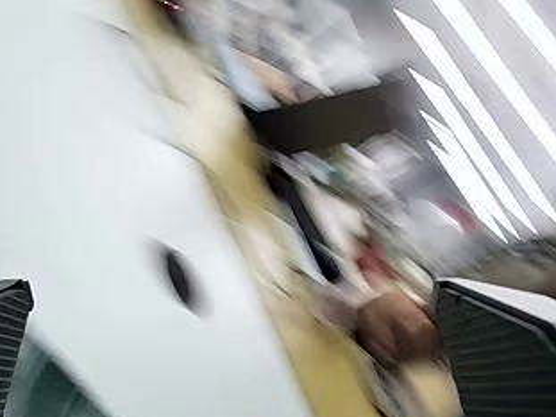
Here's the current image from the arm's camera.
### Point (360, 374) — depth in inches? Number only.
25.0

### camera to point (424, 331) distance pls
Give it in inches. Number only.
30.5

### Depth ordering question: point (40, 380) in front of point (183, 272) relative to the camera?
Yes.

